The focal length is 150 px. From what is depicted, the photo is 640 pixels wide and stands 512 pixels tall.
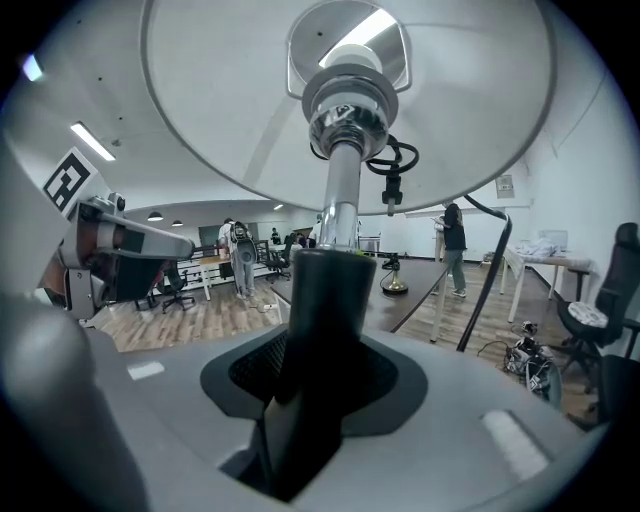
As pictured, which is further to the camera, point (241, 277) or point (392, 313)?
point (241, 277)

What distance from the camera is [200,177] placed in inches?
109.56

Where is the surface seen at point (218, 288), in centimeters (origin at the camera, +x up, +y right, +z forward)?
(-78.7, -222.3, 296.8)

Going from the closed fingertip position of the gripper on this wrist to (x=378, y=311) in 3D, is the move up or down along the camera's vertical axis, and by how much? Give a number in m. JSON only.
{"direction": "down", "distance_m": 0.171}

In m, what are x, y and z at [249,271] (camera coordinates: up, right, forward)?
(-0.318, -1.191, 2.467)

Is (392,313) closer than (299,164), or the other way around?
(299,164)

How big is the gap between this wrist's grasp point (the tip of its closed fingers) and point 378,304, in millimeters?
570

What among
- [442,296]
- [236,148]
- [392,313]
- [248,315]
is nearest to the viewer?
[236,148]

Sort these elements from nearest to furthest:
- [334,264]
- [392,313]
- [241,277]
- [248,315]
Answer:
1. [334,264]
2. [392,313]
3. [248,315]
4. [241,277]

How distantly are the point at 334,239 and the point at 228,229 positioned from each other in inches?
104.85

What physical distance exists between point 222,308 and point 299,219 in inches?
131.74

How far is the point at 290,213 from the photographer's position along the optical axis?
463.0 cm

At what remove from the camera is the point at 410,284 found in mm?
742

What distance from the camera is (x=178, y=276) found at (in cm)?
197.0

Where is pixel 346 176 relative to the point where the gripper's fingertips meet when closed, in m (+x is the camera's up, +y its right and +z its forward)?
(0.092, 0.021, -0.035)

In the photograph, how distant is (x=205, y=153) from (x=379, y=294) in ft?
2.474

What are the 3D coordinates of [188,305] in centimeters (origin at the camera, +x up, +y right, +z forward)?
(-92.8, -230.0, 211.7)

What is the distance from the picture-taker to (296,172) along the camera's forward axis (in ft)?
0.481

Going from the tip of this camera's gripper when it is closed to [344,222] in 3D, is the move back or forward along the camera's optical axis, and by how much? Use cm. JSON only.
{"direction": "back", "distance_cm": 3.7}

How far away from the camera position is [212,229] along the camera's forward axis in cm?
374.4

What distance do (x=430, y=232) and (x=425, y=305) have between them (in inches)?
103.48

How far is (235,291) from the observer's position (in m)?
2.791

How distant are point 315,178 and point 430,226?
14.668 ft

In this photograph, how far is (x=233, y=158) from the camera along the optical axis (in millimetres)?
122

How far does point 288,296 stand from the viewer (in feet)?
2.478

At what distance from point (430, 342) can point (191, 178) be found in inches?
195.28

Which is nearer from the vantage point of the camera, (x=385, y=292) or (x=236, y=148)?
(x=236, y=148)
